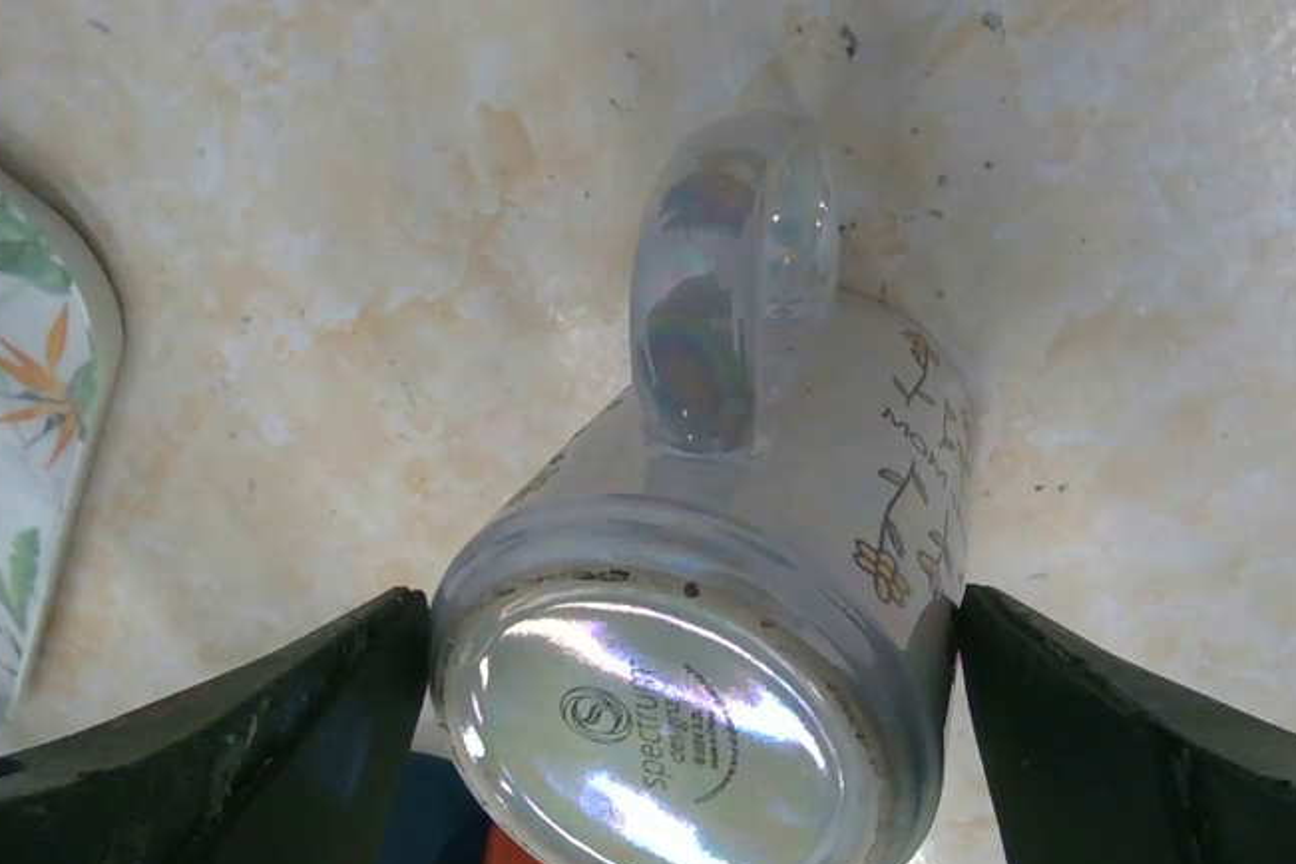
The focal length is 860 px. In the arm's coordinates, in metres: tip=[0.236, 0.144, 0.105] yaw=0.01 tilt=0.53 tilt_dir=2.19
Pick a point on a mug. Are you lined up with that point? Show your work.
Mug: pixel (691, 606)
Going straight down, the gripper lands at: (696, 602)
Gap right in the image ~ 0.011 m
Gap up in the image ~ 0.021 m
Image right, in the arm's axes = (cos(yaw), sin(yaw)) = (cos(0.01), sin(0.01)) = (1.000, 0.010)
Image up, in the arm's axes = (-sin(yaw), cos(yaw)) = (-0.010, 1.000)
Move = gap right * image right + gap up * image up = 0.011 * (1.000, 0.010) + 0.021 * (-0.010, 1.000) = (0.011, 0.021) m
Target = tip + move = (0.236, 0.144) + (0.011, 0.021) = (0.247, 0.165) m
Distance to move = sqrt(0.011**2 + 0.021**2) = 0.024 m
Lined up (within 0.02 m)? 0.024 >= 0.02, so no
